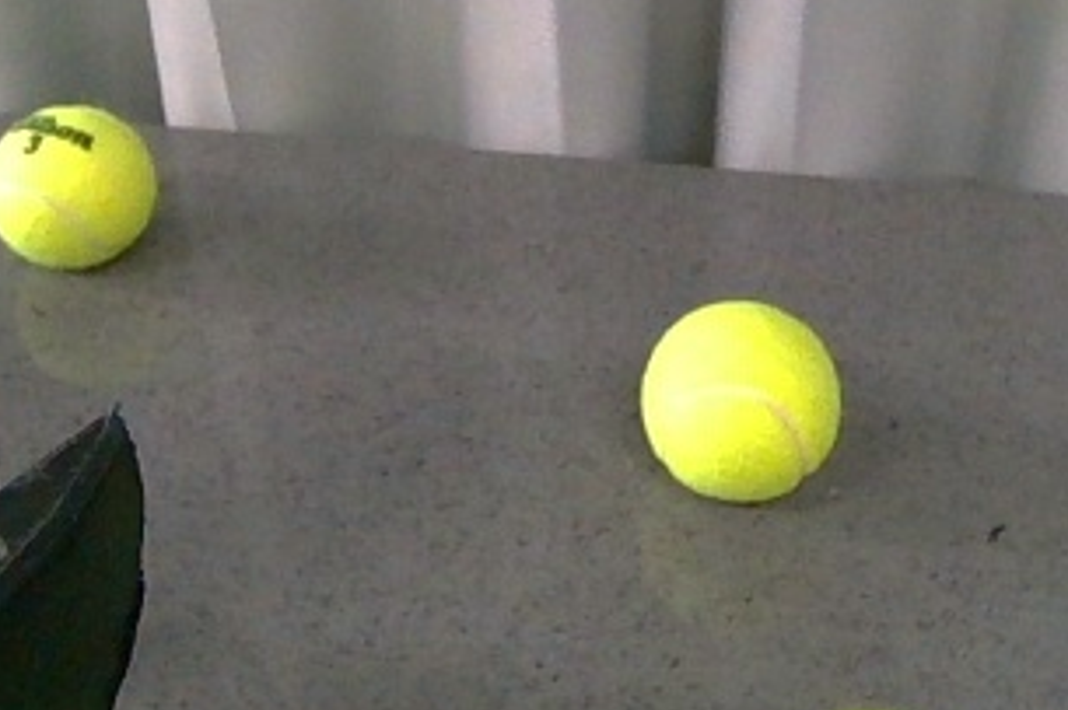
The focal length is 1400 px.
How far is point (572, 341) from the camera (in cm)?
55.8
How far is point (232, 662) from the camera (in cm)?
42.1
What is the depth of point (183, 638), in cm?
42.9
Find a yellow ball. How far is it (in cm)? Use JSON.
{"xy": [68, 169], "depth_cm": 56.5}
